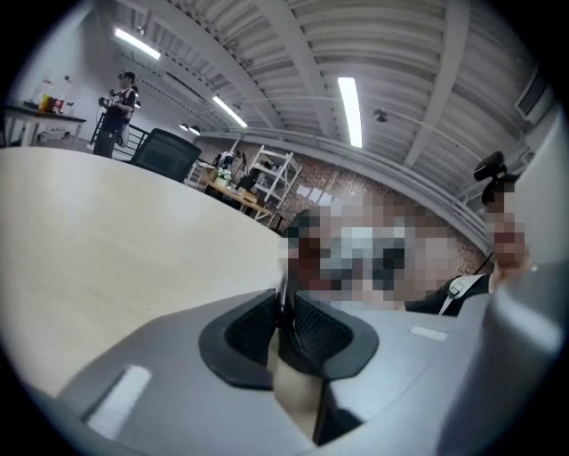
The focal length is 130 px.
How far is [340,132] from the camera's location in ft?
8.630

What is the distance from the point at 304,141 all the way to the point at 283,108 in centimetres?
101.2

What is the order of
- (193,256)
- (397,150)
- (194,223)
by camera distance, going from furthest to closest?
(397,150)
(194,223)
(193,256)

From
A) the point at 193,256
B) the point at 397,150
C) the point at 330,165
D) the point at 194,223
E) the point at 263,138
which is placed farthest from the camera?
the point at 263,138

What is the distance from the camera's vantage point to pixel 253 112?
123.05 inches

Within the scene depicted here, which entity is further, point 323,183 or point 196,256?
point 323,183

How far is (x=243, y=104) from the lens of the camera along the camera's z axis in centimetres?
285.5

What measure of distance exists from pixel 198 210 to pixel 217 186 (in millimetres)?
1020

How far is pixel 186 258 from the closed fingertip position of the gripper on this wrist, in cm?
16.6

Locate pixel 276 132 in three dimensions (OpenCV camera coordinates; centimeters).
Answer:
(-18.0, -267.2, 341.4)

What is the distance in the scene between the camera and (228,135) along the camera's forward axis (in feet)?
13.773

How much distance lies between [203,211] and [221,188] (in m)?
1.009

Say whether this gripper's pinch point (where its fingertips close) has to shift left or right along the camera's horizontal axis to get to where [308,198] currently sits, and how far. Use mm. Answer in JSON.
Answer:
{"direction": "right", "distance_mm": 598}

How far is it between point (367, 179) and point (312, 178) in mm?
1310

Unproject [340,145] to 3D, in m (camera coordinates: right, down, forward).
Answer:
(1.261, -1.761, 2.593)

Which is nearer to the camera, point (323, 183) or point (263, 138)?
point (323, 183)

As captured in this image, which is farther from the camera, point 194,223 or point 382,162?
point 382,162

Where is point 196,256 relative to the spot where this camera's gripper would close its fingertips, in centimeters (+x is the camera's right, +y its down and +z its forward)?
(-14.8, -0.1, 8.3)

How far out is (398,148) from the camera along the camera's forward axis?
1.925 meters

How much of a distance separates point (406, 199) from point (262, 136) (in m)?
4.506

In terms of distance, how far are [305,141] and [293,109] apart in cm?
85.4

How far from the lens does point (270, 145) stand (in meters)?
3.873

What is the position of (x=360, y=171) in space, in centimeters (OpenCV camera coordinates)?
(175.7, -121.7, 268.6)

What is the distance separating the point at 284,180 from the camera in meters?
3.176

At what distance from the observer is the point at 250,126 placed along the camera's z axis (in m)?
3.729

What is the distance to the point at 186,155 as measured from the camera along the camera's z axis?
2.813 feet
